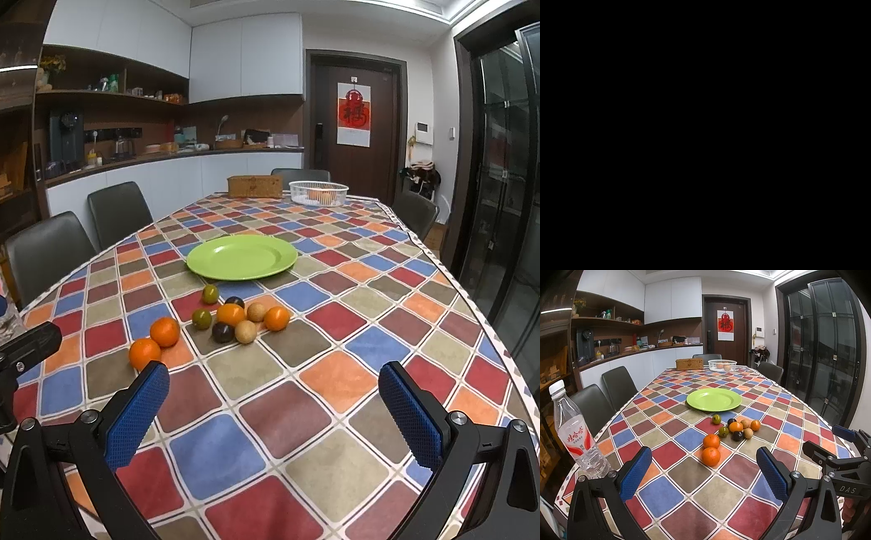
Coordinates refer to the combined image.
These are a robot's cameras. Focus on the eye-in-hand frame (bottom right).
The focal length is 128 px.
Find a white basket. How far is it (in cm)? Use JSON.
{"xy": [722, 365], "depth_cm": 98.0}
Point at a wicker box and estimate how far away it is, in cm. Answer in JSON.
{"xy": [689, 364], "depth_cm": 111.7}
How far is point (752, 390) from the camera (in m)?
0.66
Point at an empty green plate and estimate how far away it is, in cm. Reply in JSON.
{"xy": [714, 399], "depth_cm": 53.5}
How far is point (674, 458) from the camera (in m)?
0.27
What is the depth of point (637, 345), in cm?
202.3
